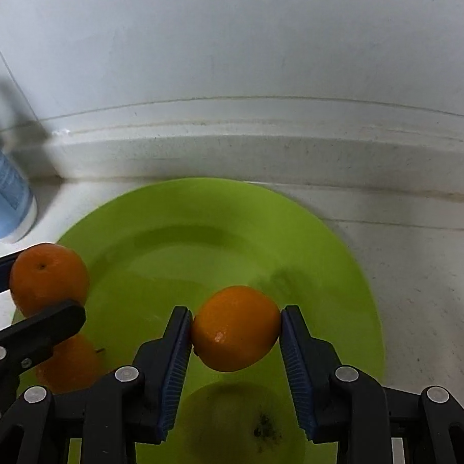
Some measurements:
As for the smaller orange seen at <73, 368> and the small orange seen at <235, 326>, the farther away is the smaller orange.
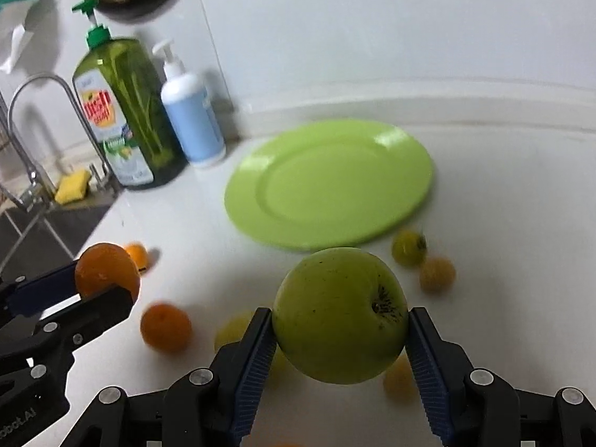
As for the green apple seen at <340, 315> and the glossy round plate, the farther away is the glossy round plate.
